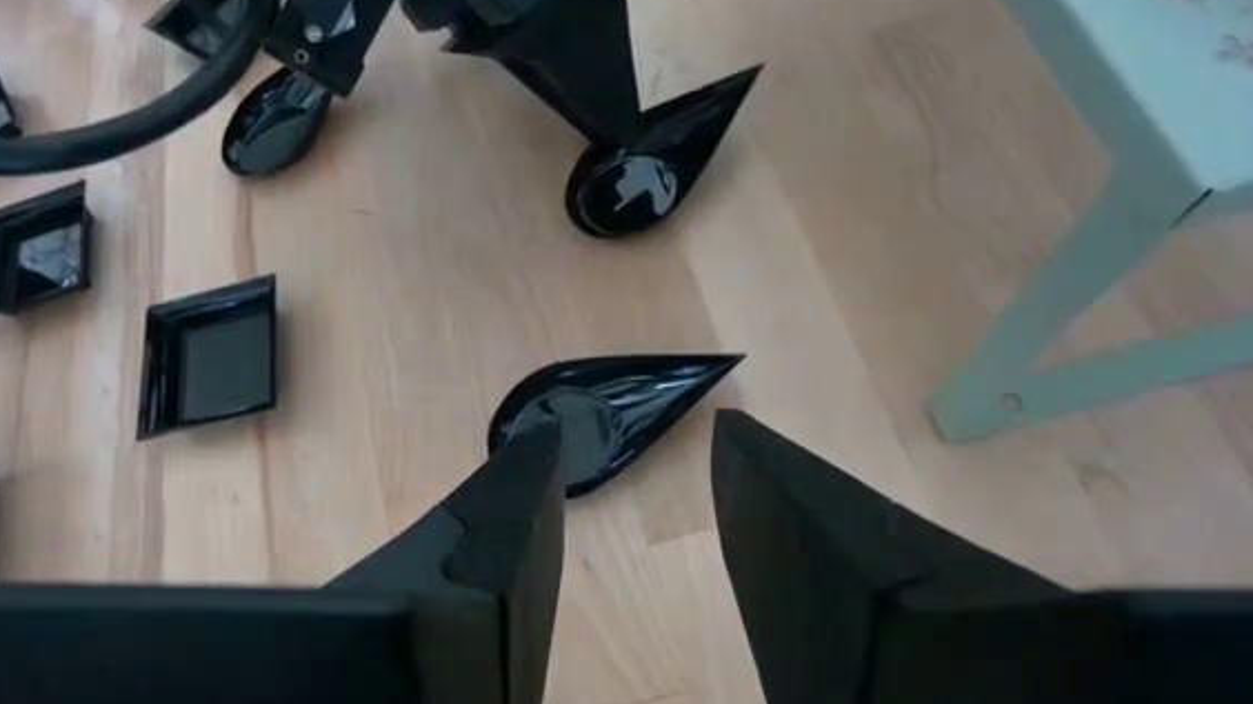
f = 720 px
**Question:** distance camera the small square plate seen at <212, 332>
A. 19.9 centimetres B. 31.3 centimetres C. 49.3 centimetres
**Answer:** B

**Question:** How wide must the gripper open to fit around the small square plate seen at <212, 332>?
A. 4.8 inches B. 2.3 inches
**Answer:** B

